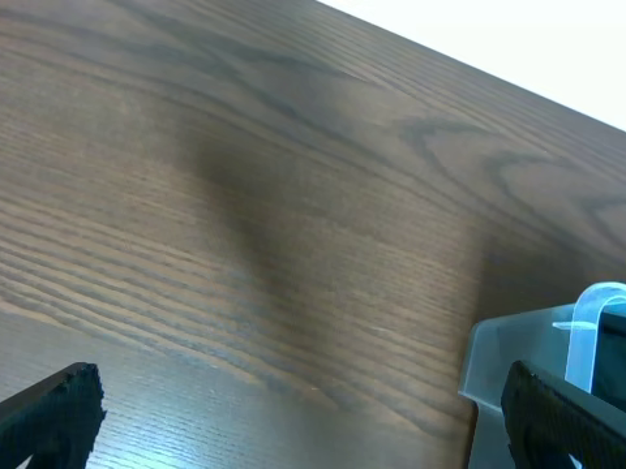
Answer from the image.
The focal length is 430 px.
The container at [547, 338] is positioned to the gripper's right.
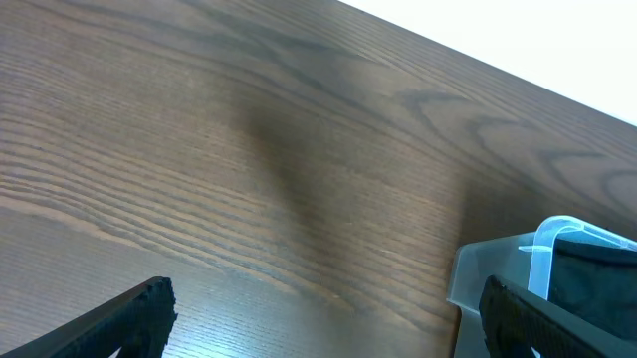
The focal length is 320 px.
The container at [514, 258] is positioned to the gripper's right.
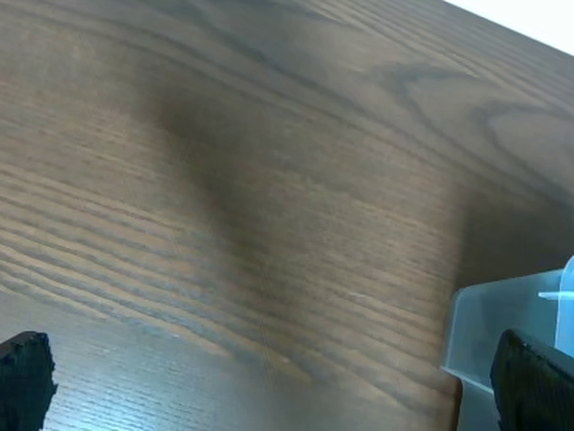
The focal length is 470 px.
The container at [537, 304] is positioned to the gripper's right.
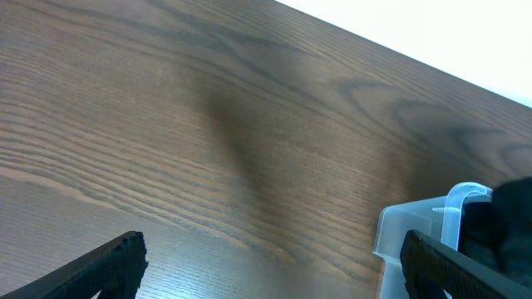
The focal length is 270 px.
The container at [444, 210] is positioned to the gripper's right.
